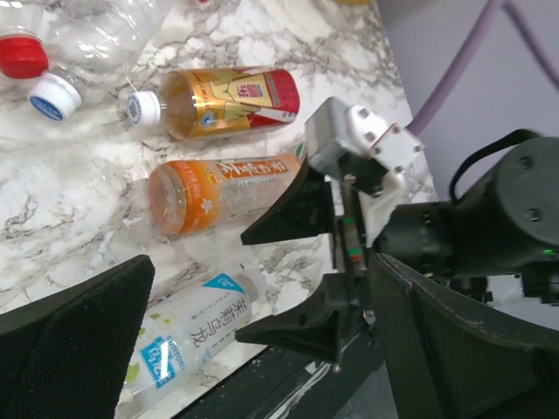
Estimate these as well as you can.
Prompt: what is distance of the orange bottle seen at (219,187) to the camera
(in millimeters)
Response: I'd estimate 332 mm.

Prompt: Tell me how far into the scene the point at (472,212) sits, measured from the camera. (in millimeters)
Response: The depth is 216 mm.

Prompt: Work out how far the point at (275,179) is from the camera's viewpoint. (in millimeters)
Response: Depth: 382 mm.

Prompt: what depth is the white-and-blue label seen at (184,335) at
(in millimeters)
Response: The depth is 287 mm.

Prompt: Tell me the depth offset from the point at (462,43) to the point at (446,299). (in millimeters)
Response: Approximately -608 mm.

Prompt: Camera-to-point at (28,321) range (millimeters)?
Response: I'd say 79 mm.

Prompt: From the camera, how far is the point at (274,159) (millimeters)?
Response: Estimated at 402 mm.

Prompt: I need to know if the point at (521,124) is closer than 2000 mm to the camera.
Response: yes

